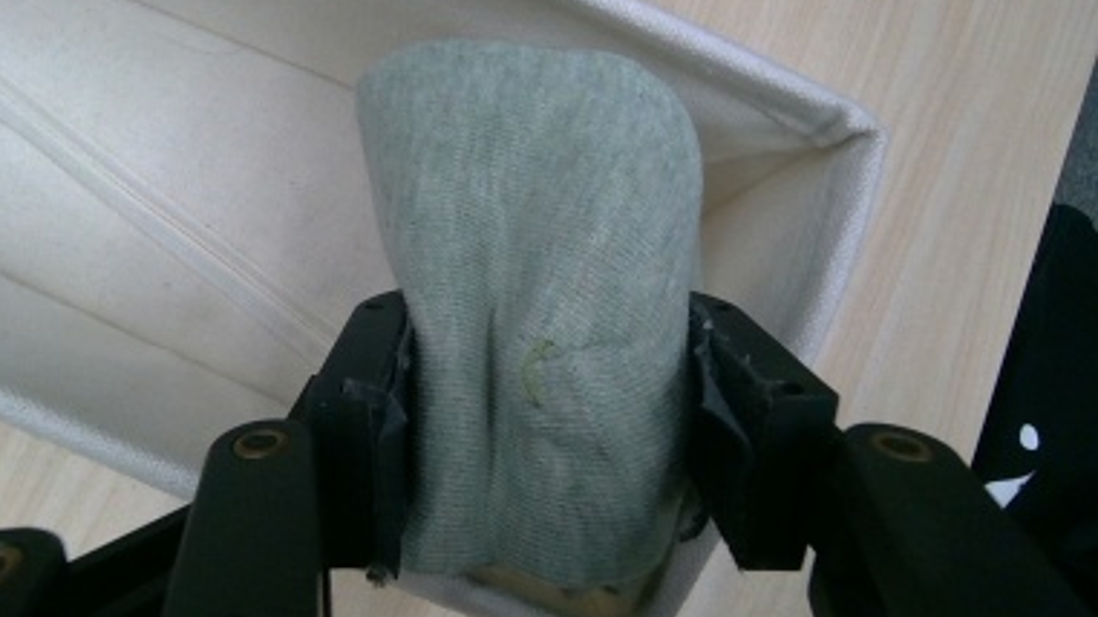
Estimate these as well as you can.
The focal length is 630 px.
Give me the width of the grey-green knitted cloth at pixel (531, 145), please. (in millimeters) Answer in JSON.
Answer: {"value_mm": 38}
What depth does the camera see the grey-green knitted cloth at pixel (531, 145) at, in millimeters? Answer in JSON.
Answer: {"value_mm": 88}
